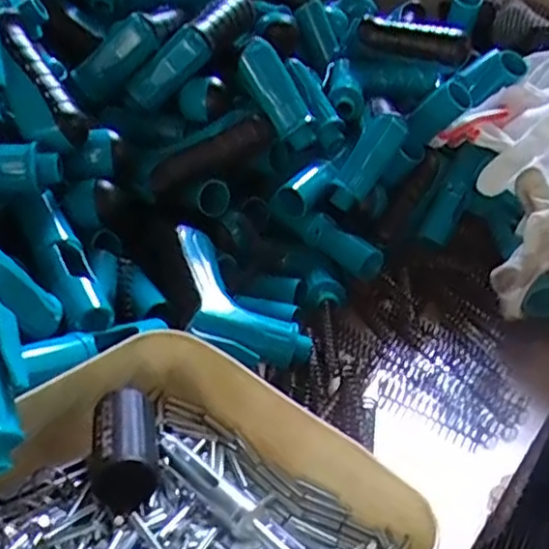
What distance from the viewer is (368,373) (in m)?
0.461

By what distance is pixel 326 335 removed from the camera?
48.1 cm

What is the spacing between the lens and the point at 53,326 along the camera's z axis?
39.7 centimetres

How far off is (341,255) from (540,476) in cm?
47.2

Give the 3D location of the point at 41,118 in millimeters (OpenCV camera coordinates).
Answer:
(-153, -102, 438)

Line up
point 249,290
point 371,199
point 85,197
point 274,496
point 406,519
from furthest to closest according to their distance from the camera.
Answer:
point 371,199 → point 249,290 → point 85,197 → point 274,496 → point 406,519

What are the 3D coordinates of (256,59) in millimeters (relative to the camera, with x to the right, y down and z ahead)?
(-13, -162, 499)

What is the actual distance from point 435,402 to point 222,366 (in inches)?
5.89

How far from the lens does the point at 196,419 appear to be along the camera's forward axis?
16.08 inches

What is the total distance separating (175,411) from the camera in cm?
41.5

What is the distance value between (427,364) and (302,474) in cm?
14.8

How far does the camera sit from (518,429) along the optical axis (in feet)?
1.358

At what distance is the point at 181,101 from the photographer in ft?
1.747

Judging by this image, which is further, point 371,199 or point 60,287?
point 371,199

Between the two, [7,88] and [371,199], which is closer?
[7,88]

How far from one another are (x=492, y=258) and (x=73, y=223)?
1.122 feet

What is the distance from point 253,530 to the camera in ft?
1.048

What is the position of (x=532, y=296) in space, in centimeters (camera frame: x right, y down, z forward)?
(18.8, 1.6, 47.1)

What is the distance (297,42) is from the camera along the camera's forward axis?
0.607 meters

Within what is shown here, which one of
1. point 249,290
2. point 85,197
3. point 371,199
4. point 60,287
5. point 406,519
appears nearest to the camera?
point 406,519

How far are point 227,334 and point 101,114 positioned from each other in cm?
23.2

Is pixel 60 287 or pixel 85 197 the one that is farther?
pixel 85 197

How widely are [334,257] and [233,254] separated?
82 mm
